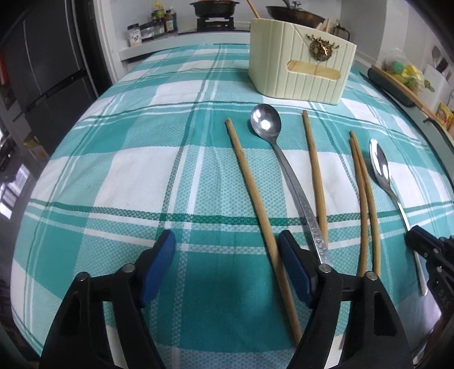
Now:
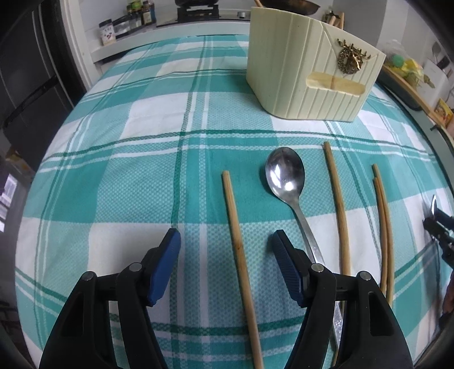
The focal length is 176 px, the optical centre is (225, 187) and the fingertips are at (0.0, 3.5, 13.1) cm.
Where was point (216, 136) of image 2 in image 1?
[220, 104]
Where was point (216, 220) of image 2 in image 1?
[212, 145]
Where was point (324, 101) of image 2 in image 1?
[304, 84]
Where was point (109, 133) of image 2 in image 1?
[139, 103]
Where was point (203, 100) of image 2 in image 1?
[213, 85]
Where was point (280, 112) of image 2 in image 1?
[269, 92]
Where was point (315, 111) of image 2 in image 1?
[298, 92]
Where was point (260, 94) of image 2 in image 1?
[256, 82]
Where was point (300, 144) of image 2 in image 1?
[283, 111]
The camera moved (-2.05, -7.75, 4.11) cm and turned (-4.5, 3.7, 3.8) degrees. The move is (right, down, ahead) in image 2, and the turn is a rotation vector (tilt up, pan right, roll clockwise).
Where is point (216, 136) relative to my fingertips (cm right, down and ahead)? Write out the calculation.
Same point in image 1: (220, 104)
Lens distortion: too large to triangulate
Depth by eye ~ 16.5 cm
Right of the camera ~ -0.8 cm
Down from the camera ~ -5.0 cm
Offset = (right, down, depth) - fingertips = (-0.8, -5.0, 16.5) - (0.0, 3.5, 13.1) = (-0.8, -8.5, 3.4) cm
Between the fingers? no
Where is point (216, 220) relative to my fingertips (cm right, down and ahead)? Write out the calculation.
Same point in image 1: (212, 145)
Lens distortion: small
With the camera's turn undone = (212, 145) rotated by (4.5, -3.7, -3.8) degrees = (197, 131)
Shift in y = 131 - 220 = -89 px
Pixels from centre = 131 - 187 = -56 px
Depth = (focal length * move down - pixels from centre * move ahead) / shift = (176 * (-7.75) - (-56) * 4.11) / (-89) = (-1364 - (-230.16)) / (-89) = -1133.84 / (-89) = 12.7 cm
Right of the camera = (x - centre x) * depth / focal length = (216 - 225) * 12.7 / 176 = -0.6 cm
Down from the camera = (y - centre y) * depth / focal length = (220 - 187) * 12.7 / 176 = 2.4 cm
Offset = (right, down, depth) - fingertips = (-0.6, 2.4, 12.7) - (0.0, 3.5, 13.1) = (-0.6, -1.1, -0.4) cm
Between the fingers? maybe
